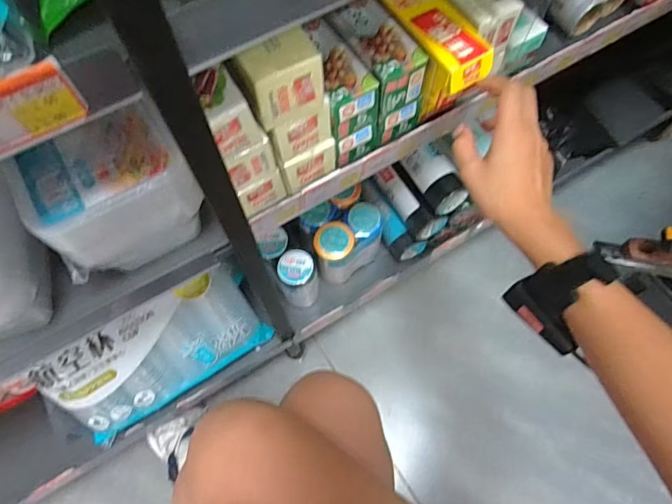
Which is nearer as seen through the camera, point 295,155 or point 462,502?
point 295,155

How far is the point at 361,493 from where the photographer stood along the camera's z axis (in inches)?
12.44

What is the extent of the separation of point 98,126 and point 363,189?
42.0 centimetres

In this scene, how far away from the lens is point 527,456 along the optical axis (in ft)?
2.528

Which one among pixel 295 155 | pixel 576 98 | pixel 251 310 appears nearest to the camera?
pixel 295 155

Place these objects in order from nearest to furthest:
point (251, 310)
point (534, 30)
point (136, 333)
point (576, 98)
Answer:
point (534, 30)
point (136, 333)
point (251, 310)
point (576, 98)

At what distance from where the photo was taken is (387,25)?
0.414 metres

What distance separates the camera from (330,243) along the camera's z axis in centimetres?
63.6

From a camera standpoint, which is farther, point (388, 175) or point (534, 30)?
point (388, 175)

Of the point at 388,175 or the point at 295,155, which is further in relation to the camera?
the point at 388,175

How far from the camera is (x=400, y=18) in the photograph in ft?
1.363

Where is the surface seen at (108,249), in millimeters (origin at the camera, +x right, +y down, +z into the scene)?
(-180, -2, 366)

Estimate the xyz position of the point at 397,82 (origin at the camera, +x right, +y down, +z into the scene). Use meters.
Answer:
(0.053, -0.147, 0.402)

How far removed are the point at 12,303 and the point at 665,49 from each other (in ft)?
3.058

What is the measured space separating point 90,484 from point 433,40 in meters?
0.808

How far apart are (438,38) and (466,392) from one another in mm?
603

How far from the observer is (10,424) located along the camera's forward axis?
25.65 inches

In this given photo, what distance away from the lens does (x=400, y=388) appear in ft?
2.698

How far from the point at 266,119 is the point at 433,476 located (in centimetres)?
67.7

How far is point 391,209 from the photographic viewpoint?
70.5 centimetres

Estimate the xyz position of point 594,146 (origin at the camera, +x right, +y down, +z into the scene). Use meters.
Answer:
(0.428, -0.174, 0.767)

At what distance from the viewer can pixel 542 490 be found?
75.5 centimetres

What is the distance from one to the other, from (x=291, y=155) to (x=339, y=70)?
0.084 m
